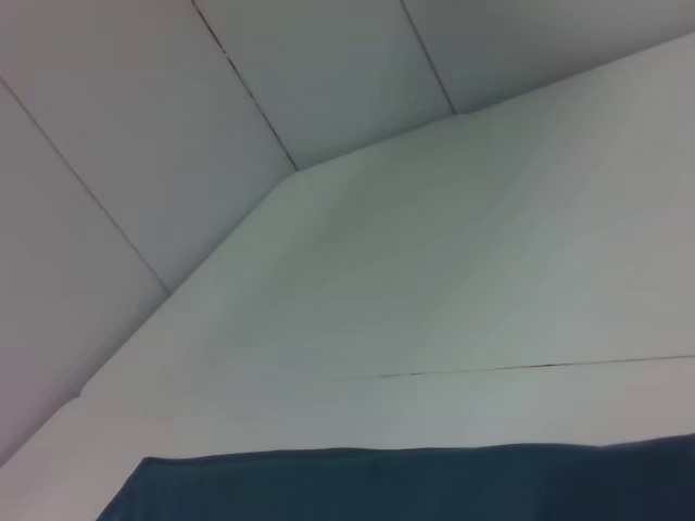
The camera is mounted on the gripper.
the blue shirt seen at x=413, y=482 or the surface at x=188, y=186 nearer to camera the blue shirt seen at x=413, y=482
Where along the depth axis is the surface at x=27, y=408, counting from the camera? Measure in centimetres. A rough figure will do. 91 cm
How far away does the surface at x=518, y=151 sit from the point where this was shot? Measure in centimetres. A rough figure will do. 80 cm
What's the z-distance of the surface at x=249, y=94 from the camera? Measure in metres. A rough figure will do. 1.22 m
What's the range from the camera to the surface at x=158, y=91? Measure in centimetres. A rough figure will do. 109 cm
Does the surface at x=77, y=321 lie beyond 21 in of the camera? yes
